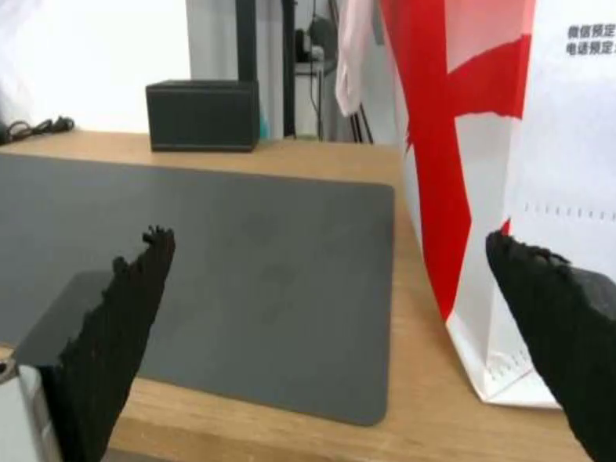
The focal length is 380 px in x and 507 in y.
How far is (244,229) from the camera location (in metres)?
0.39

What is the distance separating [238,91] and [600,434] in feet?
2.28

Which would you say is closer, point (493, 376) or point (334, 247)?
point (493, 376)

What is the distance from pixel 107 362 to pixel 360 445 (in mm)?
123

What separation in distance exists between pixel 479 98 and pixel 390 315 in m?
0.12

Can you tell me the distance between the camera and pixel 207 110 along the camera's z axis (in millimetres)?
719

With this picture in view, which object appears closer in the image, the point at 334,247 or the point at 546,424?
the point at 546,424

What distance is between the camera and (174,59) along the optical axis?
852mm

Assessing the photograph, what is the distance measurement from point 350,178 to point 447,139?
34.3 centimetres

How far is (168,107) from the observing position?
28.30 inches

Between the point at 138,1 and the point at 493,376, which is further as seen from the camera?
the point at 138,1

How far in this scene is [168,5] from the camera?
0.82m

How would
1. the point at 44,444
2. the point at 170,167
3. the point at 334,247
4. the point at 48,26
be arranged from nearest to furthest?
the point at 44,444, the point at 334,247, the point at 170,167, the point at 48,26

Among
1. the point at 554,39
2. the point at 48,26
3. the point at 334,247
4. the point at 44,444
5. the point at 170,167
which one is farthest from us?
the point at 48,26

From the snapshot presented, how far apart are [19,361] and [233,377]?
0.14 meters

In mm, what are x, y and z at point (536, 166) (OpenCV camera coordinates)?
(110, -24, 188)

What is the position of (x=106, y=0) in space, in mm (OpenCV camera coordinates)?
(-447, -383, 839)

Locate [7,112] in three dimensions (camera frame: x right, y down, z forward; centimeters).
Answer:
(-76.9, -22.8, 95.8)

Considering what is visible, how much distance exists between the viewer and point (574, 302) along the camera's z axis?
0.09m

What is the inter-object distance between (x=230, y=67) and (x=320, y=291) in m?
0.88

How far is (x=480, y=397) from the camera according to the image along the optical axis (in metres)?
0.20

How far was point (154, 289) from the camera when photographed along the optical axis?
0.380ft

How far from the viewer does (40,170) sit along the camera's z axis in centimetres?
59.3
